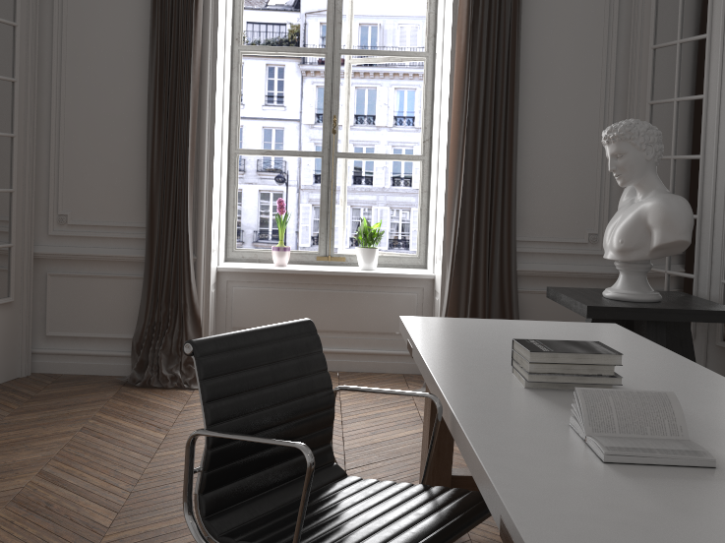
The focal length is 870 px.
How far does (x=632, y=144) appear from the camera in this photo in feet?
14.4

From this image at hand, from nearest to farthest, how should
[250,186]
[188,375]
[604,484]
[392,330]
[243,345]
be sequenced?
[604,484]
[243,345]
[188,375]
[392,330]
[250,186]

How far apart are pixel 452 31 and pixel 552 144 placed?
958 millimetres

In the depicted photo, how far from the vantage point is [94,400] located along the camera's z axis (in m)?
4.94

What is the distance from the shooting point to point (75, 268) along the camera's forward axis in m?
5.51

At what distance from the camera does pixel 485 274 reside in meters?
5.44

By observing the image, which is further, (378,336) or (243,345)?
(378,336)

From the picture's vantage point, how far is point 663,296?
4.71m

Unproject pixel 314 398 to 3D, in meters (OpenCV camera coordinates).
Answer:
(-0.13, 0.33, 2.29)

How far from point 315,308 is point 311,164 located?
3.36m

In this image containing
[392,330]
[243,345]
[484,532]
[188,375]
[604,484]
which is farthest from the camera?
[392,330]

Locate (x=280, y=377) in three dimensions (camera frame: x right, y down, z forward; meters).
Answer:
(-0.21, 0.26, 2.20)

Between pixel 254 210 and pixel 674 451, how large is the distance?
7.45 m

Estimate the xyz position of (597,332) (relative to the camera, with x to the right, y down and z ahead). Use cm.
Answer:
(91, 23, 343)

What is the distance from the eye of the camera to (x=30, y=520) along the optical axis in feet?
10.6

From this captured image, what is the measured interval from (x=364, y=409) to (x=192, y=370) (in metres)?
1.13

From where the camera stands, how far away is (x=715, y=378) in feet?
8.81

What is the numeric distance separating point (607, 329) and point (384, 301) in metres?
2.58

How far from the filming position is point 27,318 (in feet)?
17.7

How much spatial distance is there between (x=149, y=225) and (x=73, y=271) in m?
0.61

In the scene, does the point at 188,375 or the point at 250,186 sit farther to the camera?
the point at 250,186

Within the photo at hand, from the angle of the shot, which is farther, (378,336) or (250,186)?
(250,186)

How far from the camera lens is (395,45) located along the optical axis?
8918mm
